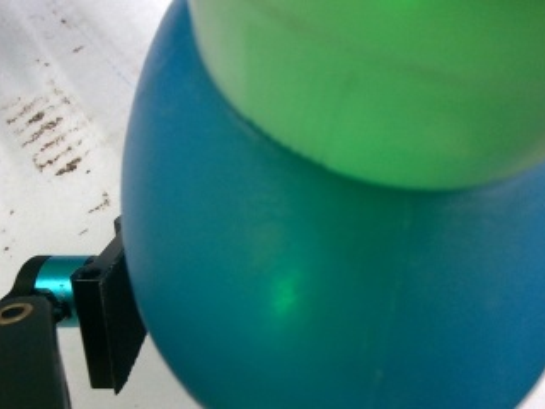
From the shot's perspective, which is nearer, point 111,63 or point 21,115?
point 21,115

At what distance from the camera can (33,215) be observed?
0.664 feet

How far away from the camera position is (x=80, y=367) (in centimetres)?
17.4

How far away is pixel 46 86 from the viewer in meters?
0.238

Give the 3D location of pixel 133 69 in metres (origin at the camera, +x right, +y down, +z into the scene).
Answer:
(-0.096, -0.093, 0.249)

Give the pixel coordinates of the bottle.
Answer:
(349,280)

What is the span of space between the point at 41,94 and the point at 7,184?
67 mm

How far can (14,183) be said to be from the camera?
209 mm

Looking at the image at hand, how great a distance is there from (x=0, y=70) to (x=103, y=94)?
3.00 inches

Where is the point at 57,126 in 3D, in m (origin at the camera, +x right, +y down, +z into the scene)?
(-0.137, -0.049, 0.226)

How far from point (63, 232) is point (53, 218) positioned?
0.44 inches

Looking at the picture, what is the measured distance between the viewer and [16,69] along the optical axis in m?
0.243

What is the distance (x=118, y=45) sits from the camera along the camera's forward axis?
0.842 feet

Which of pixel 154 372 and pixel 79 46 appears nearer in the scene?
pixel 154 372

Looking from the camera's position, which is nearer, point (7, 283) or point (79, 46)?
point (7, 283)

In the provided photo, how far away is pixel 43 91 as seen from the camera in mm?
236

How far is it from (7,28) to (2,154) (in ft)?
0.358

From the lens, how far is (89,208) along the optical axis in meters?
0.207
